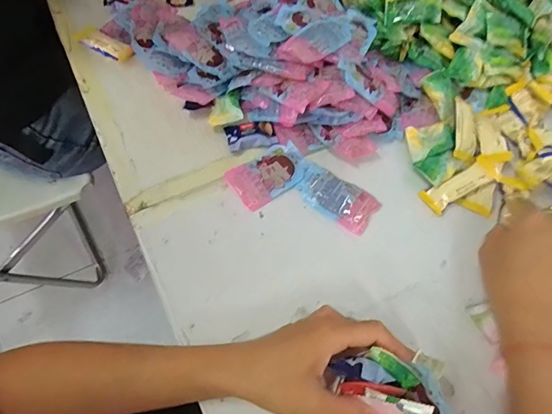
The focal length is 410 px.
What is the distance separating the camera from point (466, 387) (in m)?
0.363

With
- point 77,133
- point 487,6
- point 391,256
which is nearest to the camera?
point 391,256

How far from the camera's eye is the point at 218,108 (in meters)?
0.481

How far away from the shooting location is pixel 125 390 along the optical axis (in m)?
0.319

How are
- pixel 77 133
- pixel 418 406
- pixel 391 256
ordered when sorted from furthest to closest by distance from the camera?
1. pixel 77 133
2. pixel 391 256
3. pixel 418 406

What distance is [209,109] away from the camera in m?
0.489

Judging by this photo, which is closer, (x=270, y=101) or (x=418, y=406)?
(x=418, y=406)

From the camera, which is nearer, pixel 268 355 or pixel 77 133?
pixel 268 355

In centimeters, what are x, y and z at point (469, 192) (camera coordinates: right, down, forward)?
(20.7, -1.6, 44.5)

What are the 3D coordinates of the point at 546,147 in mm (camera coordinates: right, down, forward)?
(300, -66, 461)

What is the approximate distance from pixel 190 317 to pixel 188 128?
0.217 meters

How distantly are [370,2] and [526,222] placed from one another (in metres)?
0.340

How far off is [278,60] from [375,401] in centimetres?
35.3

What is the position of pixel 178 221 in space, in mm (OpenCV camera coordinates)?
(-101, 15, 429)

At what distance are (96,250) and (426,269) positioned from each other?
1.016 metres

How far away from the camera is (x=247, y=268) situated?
410 millimetres

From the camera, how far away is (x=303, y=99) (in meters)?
0.438

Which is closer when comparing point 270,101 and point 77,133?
point 270,101

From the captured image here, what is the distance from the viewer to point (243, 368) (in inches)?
11.73

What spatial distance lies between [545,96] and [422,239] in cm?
24.6

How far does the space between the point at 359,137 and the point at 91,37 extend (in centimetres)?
37.2

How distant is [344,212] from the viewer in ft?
1.418

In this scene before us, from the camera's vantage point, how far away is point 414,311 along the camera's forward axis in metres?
0.394
